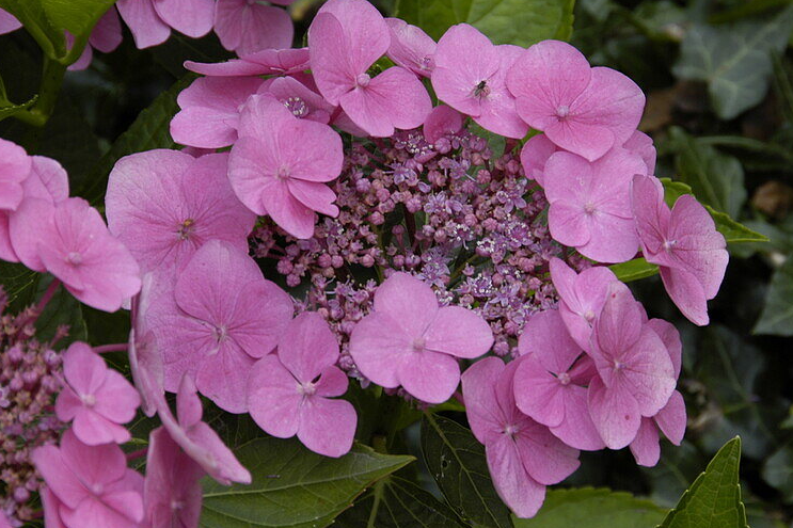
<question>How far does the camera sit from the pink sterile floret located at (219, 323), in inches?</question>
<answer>around 16.5 inches</answer>
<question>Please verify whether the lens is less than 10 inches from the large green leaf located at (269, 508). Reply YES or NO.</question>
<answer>NO</answer>
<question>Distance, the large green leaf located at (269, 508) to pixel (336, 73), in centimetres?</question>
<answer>around 11.4 centimetres</answer>
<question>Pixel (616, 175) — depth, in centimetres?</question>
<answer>around 44.1 centimetres</answer>
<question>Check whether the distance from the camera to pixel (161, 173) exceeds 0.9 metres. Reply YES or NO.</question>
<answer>NO</answer>
